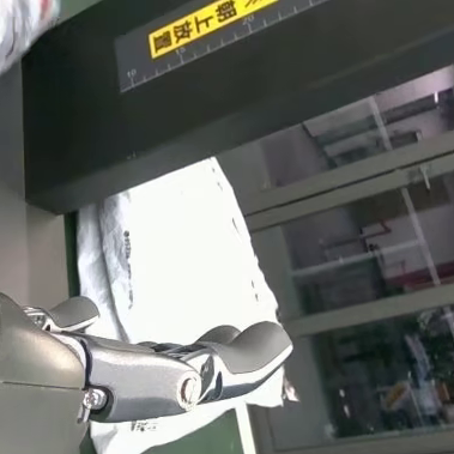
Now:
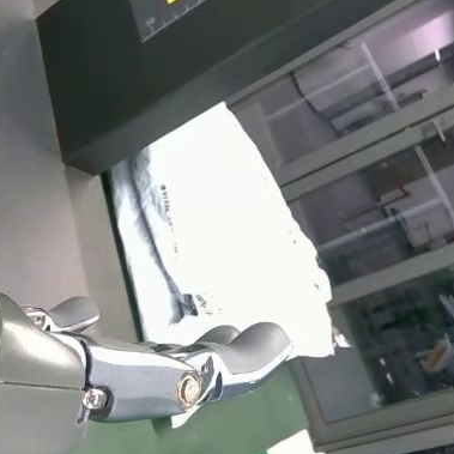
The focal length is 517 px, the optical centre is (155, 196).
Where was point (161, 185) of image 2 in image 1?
[124, 231]
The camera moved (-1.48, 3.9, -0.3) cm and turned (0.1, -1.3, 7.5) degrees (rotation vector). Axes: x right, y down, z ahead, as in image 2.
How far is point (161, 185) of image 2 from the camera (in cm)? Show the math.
In image 1: (124, 231)
Lens distortion: small
Without the rotation = (124, 231) rotated by (-0.1, 1.3, -7.5) degrees = (141, 235)
Parallax in y = 235 - 185 = 50 px
Pixels from centre = 235 - 196 = 39 px
Depth = (focal length · move down - pixels from centre · move ahead) / parallax = (517 · 3.9 - 39 · (-0.3)) / 50 = (2016.3 - (-11.7)) / 50 = 2028 / 50 = 40.6 cm
